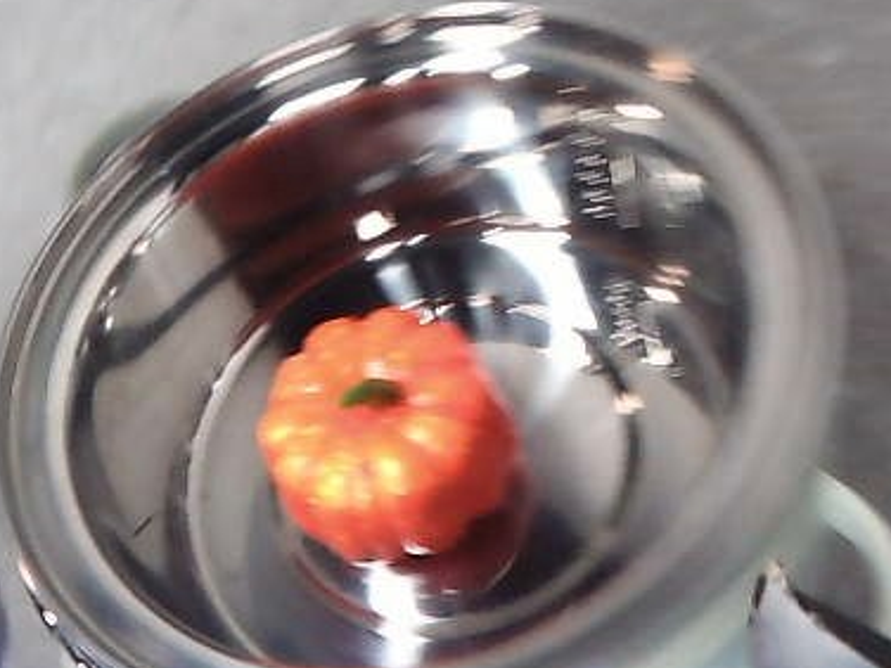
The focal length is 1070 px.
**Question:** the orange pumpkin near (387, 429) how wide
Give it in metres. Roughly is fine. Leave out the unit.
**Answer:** 0.07

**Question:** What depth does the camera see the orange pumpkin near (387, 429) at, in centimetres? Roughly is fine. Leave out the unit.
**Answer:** 31

